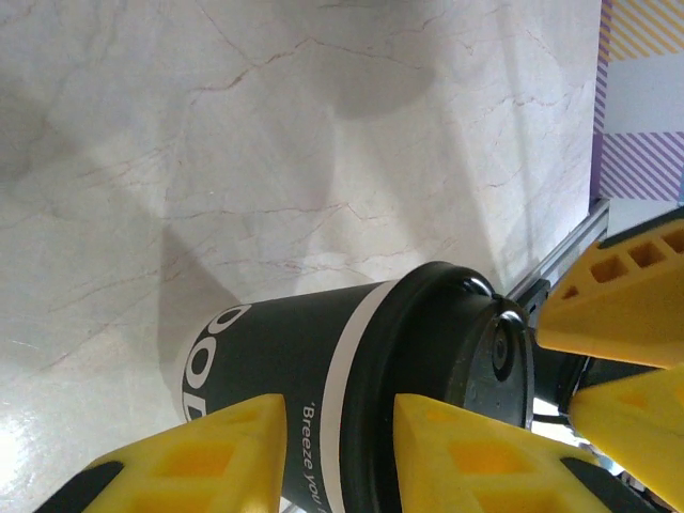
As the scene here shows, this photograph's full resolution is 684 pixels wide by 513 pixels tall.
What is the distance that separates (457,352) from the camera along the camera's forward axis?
0.332ft

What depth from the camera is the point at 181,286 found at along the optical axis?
180mm

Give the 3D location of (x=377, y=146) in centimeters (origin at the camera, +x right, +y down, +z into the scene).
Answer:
(2.5, -6.5, 24.6)

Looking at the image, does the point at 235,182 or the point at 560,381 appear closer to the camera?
the point at 235,182

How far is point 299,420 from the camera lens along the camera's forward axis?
10.8cm

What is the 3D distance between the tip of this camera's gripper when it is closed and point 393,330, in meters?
0.025

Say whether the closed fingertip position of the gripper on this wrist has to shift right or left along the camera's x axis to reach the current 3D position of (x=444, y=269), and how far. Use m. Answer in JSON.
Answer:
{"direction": "right", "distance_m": 0.030}

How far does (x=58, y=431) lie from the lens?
15.7 centimetres

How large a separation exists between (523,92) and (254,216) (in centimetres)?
27.8

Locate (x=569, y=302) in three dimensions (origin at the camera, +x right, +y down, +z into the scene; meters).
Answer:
(0.077, 0.015, 0.138)

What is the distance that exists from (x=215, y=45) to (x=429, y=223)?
181 millimetres

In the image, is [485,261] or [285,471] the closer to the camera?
[285,471]

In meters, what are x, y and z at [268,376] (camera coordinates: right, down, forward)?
(-0.020, 0.035, 0.123)

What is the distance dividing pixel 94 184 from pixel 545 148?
394mm

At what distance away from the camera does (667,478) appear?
0.337ft

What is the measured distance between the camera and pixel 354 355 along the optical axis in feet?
0.338

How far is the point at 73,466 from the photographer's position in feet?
0.536

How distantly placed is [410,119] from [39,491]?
257 millimetres

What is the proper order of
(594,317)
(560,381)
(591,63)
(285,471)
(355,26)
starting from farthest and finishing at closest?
(591,63)
(560,381)
(355,26)
(594,317)
(285,471)

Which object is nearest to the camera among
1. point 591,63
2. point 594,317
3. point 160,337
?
point 594,317

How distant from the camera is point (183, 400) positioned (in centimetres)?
16.8

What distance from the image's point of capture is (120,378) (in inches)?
6.67

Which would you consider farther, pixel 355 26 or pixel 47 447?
pixel 355 26

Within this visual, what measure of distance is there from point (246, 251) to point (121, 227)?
57mm

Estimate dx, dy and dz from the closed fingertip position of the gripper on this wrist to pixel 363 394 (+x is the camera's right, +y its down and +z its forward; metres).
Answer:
(0.006, -0.004, 0.003)

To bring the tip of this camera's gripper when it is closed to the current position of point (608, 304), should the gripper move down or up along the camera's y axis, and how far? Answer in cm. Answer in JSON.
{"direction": "up", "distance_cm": 2.0}

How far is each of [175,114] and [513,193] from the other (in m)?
0.307
